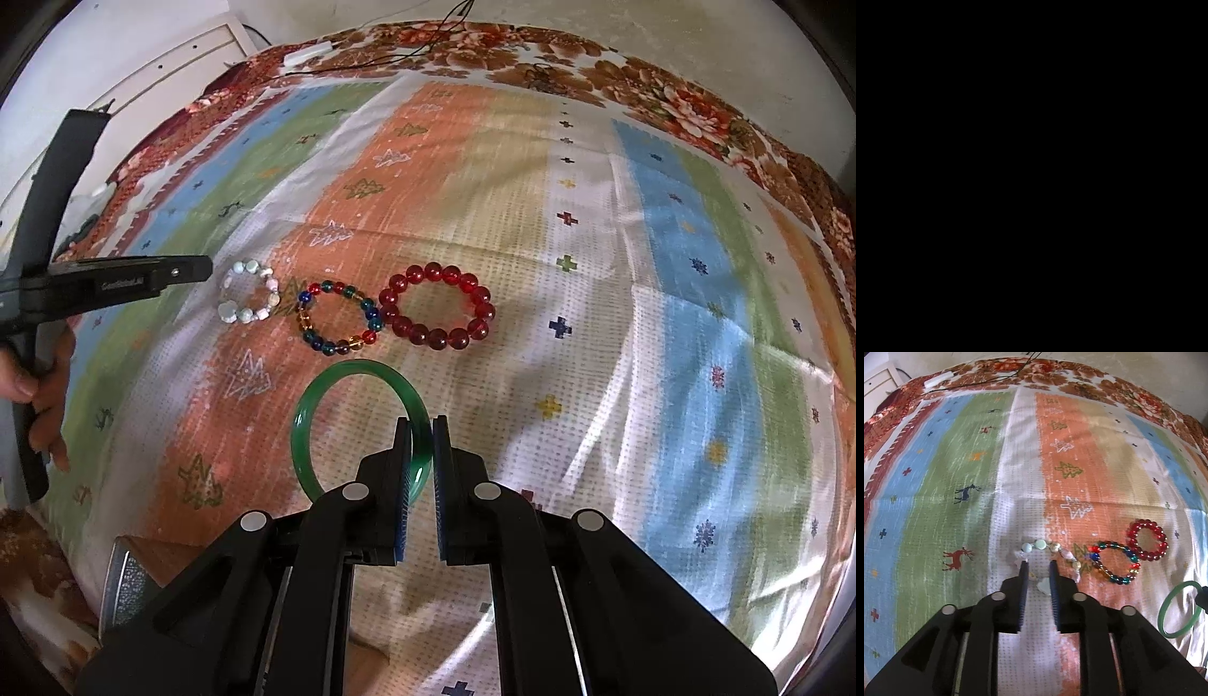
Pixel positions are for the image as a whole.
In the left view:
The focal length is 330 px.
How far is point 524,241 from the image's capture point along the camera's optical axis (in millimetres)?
240

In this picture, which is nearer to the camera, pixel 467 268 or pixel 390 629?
pixel 390 629

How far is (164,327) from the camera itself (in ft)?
0.72

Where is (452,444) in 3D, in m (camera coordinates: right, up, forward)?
(0.014, -0.051, 0.177)

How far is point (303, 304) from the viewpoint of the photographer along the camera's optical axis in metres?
0.22

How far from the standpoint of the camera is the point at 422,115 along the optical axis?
362 millimetres

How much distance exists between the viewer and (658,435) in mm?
166

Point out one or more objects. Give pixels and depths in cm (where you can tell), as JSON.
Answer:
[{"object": "white power strip", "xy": [308, 54]}, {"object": "striped cloth", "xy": [669, 268], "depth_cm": 22.3}, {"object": "green bangle", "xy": [343, 402]}, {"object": "white cabinet", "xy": [160, 59]}]

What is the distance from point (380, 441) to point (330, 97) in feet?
1.88

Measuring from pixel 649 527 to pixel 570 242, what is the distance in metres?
0.22

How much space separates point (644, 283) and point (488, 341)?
0.14 meters

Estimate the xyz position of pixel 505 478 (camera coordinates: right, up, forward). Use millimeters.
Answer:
(42, -69, 164)

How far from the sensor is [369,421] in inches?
7.30

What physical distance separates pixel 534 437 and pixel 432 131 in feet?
1.18

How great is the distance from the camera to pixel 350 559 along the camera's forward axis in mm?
65

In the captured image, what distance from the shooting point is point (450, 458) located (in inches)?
3.61

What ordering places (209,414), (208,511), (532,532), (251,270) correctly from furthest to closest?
(251,270) > (209,414) > (208,511) > (532,532)

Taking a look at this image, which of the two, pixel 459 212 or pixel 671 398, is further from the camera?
pixel 459 212
